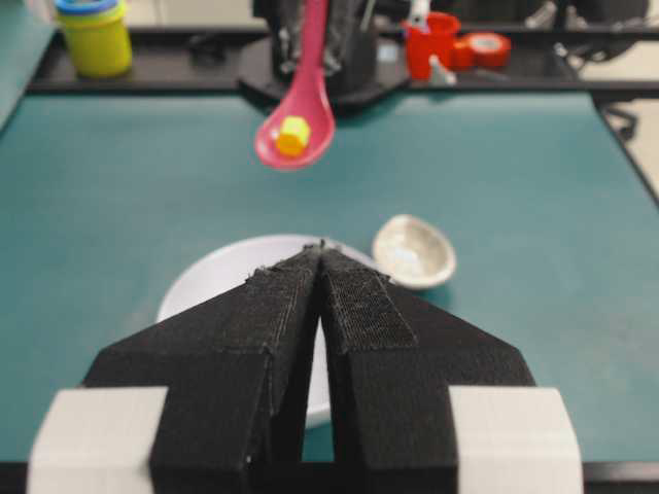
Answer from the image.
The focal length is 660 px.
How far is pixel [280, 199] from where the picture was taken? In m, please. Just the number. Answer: 0.586
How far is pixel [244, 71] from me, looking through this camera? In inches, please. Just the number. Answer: 29.5
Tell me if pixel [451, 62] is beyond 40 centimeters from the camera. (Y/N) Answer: Y
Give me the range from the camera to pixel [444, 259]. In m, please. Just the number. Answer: 0.495
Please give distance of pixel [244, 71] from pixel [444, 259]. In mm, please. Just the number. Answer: 375
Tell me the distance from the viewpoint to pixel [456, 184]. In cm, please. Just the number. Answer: 60.6
